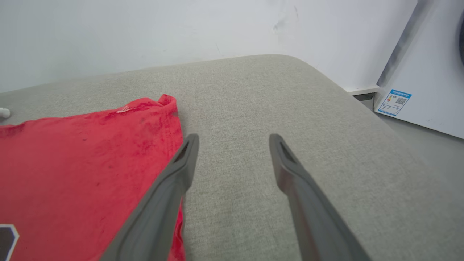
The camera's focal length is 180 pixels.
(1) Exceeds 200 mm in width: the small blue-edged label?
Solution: no
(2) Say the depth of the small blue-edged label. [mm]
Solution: 697 mm
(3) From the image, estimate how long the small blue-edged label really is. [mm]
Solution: 108 mm
